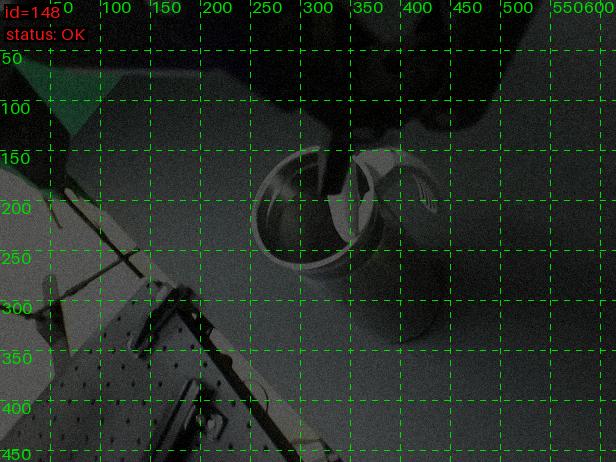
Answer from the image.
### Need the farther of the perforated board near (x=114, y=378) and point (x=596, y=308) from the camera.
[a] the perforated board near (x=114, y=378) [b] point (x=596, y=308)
a

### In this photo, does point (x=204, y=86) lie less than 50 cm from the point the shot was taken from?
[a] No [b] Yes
a

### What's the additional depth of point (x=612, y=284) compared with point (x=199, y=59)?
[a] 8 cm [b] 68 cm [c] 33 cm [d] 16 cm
c

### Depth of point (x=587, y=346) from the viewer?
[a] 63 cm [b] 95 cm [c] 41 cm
c

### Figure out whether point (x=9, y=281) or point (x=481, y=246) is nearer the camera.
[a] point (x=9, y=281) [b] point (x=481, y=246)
b

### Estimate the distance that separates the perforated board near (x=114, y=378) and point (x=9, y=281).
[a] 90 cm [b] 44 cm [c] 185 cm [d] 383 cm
c

